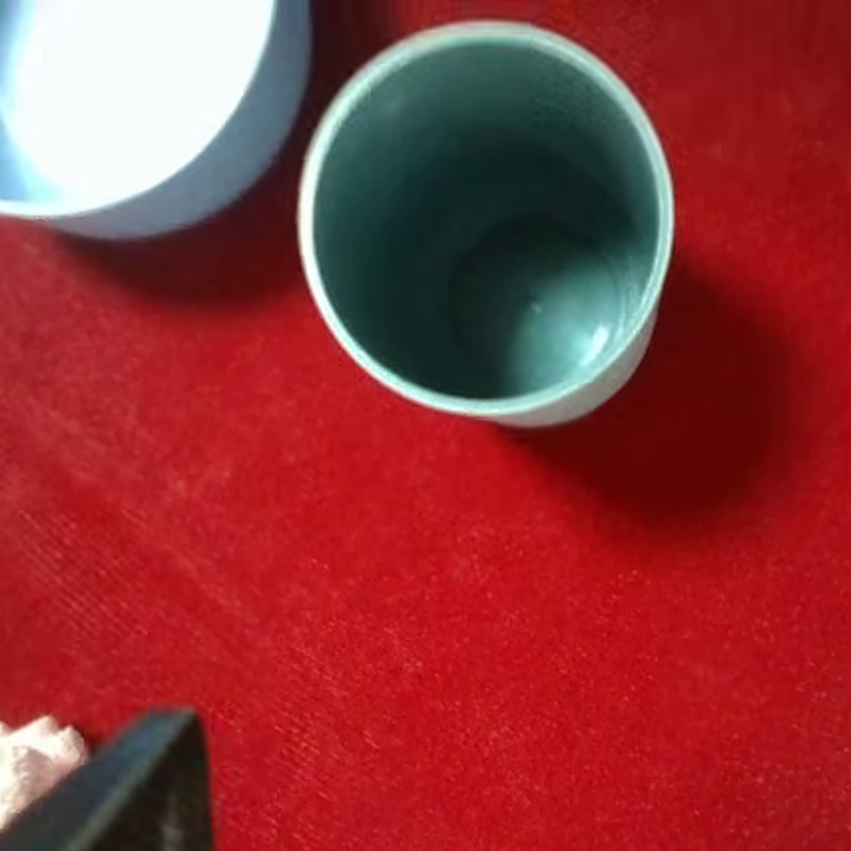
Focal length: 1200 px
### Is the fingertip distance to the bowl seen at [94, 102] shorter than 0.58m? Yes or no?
Yes.

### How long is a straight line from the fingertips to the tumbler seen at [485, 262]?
8.8in.

